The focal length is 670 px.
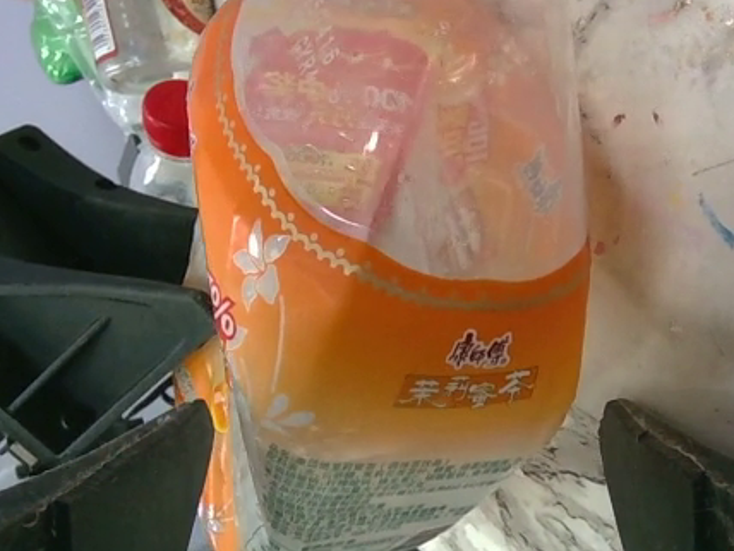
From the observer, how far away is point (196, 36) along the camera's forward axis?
0.325 metres

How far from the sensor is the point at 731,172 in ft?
0.347

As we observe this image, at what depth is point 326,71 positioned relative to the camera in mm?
109

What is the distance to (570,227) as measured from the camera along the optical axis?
4.43 inches

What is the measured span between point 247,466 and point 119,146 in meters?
0.692

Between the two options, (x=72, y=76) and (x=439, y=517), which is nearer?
(x=439, y=517)

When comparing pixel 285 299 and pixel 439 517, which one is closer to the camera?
pixel 285 299

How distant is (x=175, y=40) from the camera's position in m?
0.322

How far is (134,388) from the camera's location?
8.00 inches

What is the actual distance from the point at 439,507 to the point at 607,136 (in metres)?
0.080

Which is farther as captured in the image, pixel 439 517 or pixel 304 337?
pixel 439 517

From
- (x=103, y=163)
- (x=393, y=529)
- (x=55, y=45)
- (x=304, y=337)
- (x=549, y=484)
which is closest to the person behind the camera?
(x=304, y=337)

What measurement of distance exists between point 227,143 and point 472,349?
0.163ft

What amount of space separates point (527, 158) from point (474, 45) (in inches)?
0.80

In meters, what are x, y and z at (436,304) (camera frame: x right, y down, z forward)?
(0.010, 0.004, 0.100)

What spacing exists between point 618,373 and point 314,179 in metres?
0.082

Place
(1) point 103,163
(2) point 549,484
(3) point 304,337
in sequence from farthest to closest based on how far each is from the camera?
1. (1) point 103,163
2. (2) point 549,484
3. (3) point 304,337

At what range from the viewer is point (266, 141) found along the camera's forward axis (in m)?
0.105

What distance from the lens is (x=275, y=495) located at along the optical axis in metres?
0.116

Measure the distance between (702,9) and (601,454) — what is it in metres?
0.089

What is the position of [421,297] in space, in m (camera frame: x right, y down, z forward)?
(0.008, 0.003, 0.099)

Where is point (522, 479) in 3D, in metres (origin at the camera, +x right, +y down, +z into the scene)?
(0.045, 0.059, 0.188)

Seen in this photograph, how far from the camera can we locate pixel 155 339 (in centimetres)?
19.6
